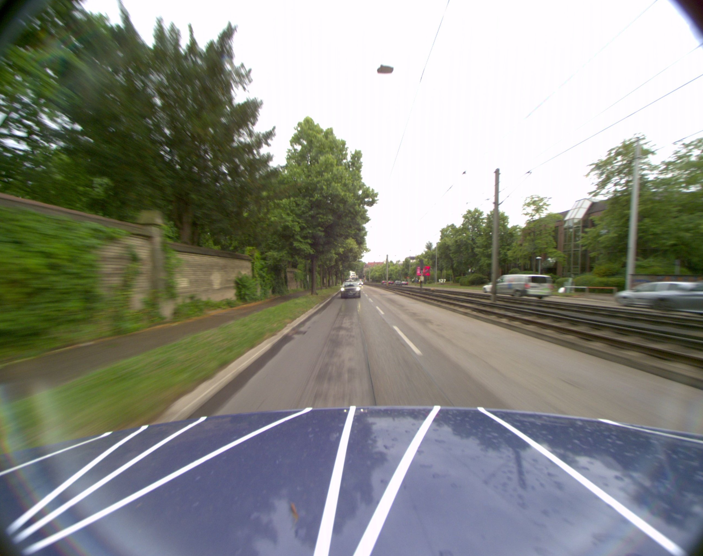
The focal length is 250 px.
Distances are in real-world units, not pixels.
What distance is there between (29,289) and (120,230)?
2.69 m

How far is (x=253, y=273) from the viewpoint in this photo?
15.6m

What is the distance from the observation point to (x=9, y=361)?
416cm

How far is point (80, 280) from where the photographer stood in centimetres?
510

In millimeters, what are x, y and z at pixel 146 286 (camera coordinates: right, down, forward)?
(-6003, 249, 7322)

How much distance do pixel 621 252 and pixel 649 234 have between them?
4.27 m

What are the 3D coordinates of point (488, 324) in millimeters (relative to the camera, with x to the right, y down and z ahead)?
(4579, 1552, 8290)

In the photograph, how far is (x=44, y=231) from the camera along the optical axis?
4685 millimetres

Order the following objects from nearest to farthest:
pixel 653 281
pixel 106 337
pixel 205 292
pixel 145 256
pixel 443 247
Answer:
pixel 106 337 < pixel 145 256 < pixel 205 292 < pixel 653 281 < pixel 443 247

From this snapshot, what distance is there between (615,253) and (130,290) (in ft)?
122

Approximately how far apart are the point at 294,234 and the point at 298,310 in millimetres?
6060

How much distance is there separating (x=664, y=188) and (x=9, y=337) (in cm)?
3744

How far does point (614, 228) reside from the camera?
22897 millimetres

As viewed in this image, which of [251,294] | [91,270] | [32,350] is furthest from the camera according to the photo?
[251,294]

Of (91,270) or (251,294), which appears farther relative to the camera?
(251,294)

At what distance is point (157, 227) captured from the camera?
24.9 ft

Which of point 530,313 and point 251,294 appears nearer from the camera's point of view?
point 530,313

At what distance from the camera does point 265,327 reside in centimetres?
762

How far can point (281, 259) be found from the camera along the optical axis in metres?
16.4

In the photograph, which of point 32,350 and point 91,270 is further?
point 91,270

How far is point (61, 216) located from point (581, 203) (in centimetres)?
4858

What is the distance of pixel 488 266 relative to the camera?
4233 centimetres

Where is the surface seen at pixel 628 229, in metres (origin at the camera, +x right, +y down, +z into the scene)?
(25.67, -4.46, 22.97)
